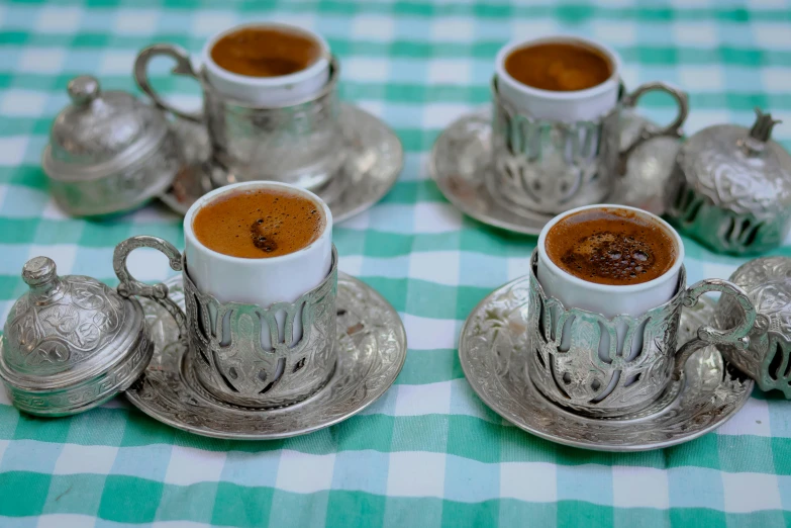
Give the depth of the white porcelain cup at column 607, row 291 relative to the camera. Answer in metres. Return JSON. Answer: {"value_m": 0.577}
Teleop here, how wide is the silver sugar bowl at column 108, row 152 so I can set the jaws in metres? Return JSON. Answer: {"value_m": 0.063}
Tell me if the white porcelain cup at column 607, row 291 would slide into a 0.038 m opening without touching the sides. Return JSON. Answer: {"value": false}
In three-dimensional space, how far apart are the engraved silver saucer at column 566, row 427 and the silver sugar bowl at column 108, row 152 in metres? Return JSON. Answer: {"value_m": 0.259}
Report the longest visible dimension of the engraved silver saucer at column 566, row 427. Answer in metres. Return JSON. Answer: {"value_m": 0.114}
